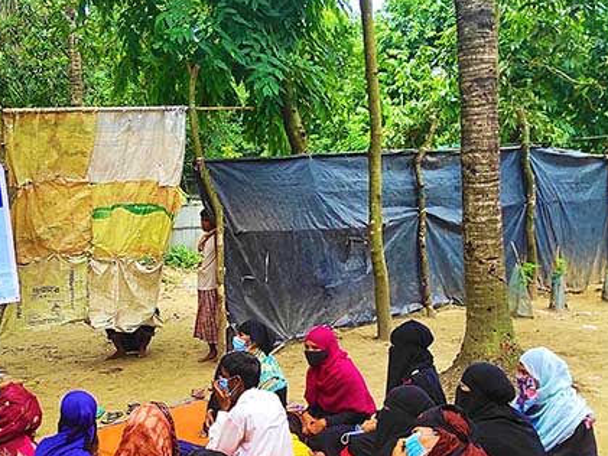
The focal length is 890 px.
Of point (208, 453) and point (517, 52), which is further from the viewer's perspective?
point (517, 52)

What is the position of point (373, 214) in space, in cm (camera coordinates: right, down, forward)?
(66, -13, 869)

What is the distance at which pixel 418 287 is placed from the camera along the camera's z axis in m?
10.1

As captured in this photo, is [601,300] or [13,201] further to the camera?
[601,300]

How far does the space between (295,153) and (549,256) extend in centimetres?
420

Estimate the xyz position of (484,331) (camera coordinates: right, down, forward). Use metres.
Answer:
(1.28, 0.74, 6.36)

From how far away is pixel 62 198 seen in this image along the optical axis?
708 centimetres

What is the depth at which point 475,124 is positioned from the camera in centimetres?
646

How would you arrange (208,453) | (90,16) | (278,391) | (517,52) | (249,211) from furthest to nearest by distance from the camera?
(517,52) → (90,16) → (249,211) → (278,391) → (208,453)

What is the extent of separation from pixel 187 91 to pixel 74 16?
6051 millimetres

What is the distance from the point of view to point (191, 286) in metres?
13.9

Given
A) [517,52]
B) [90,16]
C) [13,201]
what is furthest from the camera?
[517,52]

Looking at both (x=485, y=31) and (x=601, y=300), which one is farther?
(x=601, y=300)

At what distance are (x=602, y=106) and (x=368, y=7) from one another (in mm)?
5543

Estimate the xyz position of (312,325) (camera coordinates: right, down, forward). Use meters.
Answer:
(0.08, 0.99, 8.94)

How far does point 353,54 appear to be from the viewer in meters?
11.5

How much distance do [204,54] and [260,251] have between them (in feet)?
6.18

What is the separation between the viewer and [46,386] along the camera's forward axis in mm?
7348

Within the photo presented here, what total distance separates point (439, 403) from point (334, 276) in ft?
14.3

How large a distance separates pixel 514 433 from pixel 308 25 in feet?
18.0

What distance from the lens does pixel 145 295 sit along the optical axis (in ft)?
25.3

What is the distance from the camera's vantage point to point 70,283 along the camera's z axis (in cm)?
722

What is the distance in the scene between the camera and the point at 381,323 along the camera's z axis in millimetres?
8783
